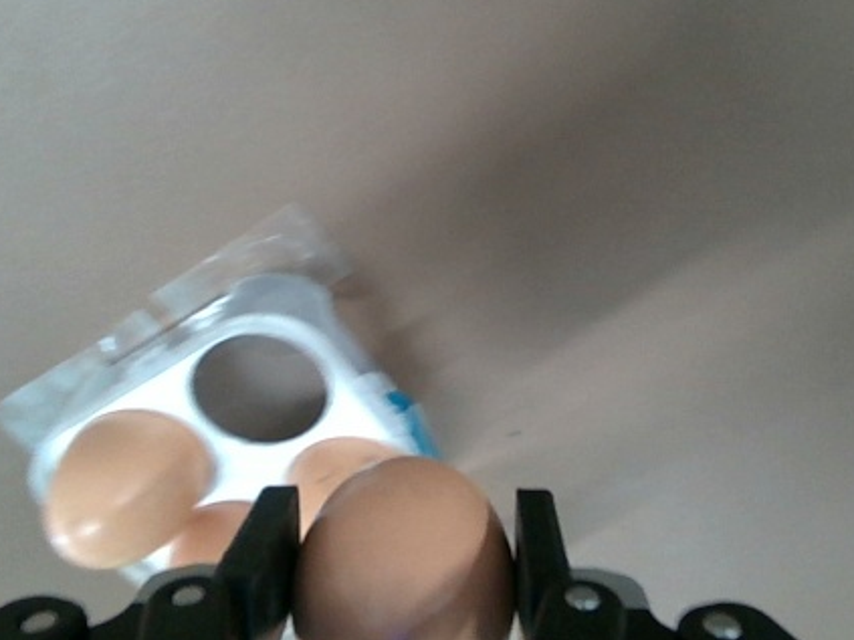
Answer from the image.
the orange-brown egg @ (130, 477), width
Report lengths in metres.
=> 0.039
